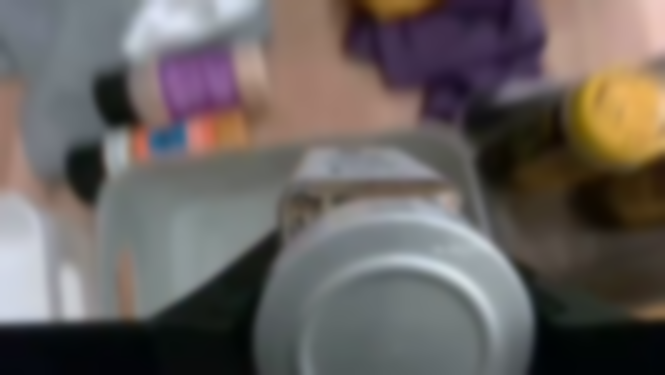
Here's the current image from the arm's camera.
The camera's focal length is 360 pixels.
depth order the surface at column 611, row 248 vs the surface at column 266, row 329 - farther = the surface at column 611, row 248
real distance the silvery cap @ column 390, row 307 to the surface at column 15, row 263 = 22.4 cm
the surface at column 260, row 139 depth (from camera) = 27.8 cm
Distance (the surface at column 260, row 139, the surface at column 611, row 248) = 28.6 cm
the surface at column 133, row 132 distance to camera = 23.0 cm
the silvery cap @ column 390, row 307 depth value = 5.8 cm
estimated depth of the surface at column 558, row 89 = 25.5 cm
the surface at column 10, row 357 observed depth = 3.6 cm
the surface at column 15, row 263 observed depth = 18.9 cm
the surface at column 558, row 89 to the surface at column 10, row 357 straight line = 30.5 cm
